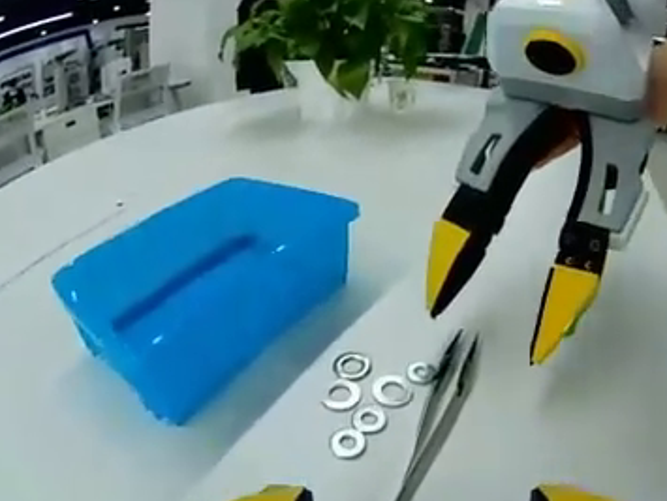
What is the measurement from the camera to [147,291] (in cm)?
25.4

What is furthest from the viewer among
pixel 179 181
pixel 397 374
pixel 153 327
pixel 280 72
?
pixel 280 72

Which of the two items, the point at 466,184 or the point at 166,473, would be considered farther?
the point at 466,184

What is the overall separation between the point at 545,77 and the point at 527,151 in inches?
1.78

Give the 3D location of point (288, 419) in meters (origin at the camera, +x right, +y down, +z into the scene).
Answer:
(-0.023, 0.076, 0.170)

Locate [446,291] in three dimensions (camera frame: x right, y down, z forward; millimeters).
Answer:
(56, 20, 192)

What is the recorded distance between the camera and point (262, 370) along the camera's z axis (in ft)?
0.65

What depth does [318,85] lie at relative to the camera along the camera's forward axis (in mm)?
703

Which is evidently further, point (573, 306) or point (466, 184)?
point (466, 184)

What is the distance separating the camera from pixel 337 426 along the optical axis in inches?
6.49

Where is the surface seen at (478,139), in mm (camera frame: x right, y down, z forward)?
(75, -62, 199)

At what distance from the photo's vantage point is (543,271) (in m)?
0.27

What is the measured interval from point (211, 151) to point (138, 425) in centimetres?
50.6

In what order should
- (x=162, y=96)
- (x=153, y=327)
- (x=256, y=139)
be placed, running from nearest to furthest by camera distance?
(x=153, y=327) < (x=256, y=139) < (x=162, y=96)

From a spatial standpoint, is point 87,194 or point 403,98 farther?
point 403,98

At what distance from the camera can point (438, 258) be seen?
0.19m

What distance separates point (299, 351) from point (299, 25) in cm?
60.7

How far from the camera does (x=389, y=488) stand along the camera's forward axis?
13.5 cm

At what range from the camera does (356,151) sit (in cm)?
55.6

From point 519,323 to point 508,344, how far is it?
23 millimetres

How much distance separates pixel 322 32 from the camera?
606mm

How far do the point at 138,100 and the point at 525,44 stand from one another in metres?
2.86

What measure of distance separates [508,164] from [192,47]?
3177mm
